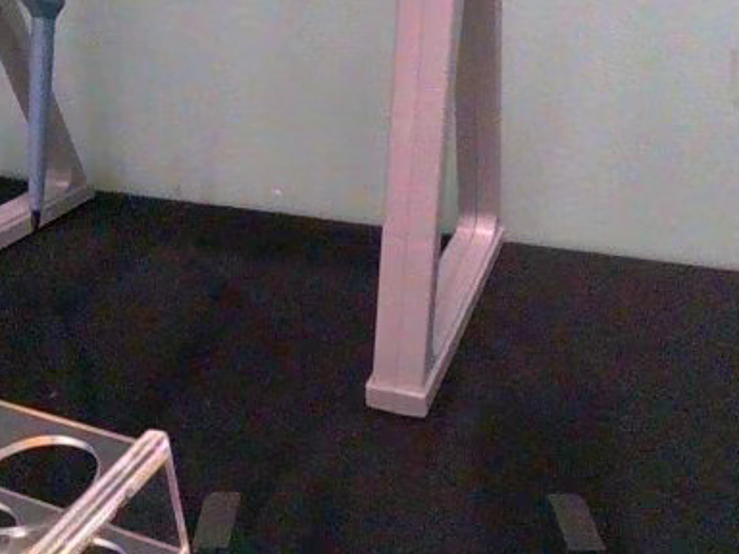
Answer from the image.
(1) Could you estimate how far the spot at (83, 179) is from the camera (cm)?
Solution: Somewhere near 50.1 centimeters.
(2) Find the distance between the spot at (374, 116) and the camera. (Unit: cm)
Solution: Depth: 44.2 centimeters.
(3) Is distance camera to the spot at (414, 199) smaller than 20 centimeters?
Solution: Nope
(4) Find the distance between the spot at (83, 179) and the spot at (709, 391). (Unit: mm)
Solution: Best guess: 396 millimeters.
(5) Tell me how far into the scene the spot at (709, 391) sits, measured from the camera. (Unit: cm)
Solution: The depth is 31.4 centimeters.
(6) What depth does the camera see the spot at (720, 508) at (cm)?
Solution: Close to 25.7 centimeters.
